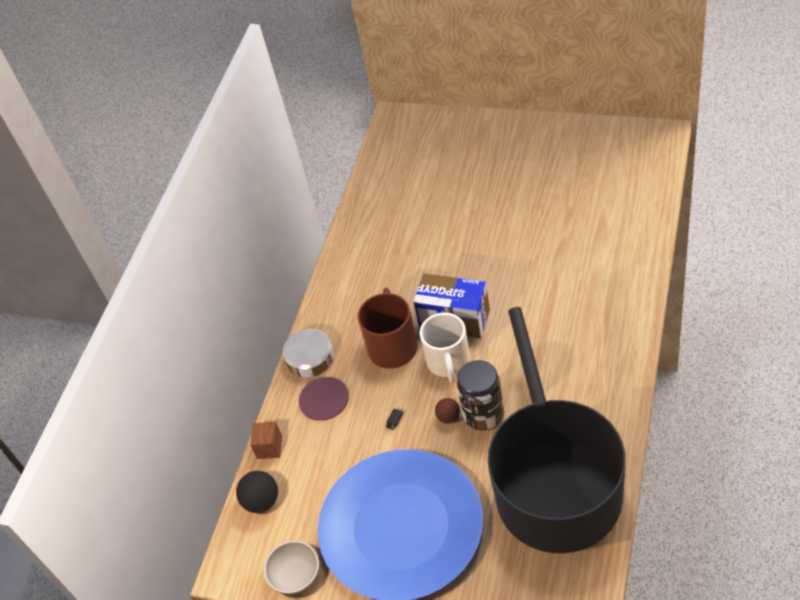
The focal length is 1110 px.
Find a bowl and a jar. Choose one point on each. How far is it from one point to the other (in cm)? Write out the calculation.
Bowl: at (291, 567), depth ≈ 170.1 cm
Jar: at (480, 395), depth ≈ 172.3 cm
Gap across the image ≈ 39.0 cm
Depth gap = 172.3 - 170.1 = 2.2 cm
Total distance = √(gap across the image² + depth gap²) = √(39.0² + 2.2²) = 39.1 cm
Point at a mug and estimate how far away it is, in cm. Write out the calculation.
Location: (444, 336)
Edge pixels: (424, 352), (467, 343)
Size in pixels = √((467 - 424)² + (352 - 343)²) = 44 px
Actual size ≈ 7.1 cm
Depth = focal length · actual size / size in pixels = 1110 · 7.1 / 44 = 179.1 cm
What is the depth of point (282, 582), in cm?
168.8
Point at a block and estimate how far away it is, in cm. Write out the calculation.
Location: (266, 440)
Edge pixels: (266, 422), (266, 458)
Size in pixels = 458 - 422 = 36 px
Actual size ≈ 5.9 cm
Depth = focal length · actual size / size in pixels = 1110 · 5.9 / 36 = 181.9 cm
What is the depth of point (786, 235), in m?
3.051
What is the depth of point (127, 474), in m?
1.950
